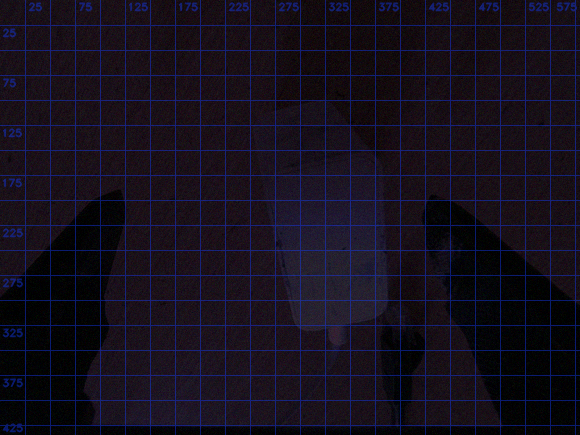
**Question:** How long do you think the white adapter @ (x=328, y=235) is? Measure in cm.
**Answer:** 6.7

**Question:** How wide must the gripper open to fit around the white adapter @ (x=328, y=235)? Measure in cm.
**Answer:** 2.7

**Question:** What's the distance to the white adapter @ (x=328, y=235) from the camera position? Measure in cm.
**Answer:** 9.8

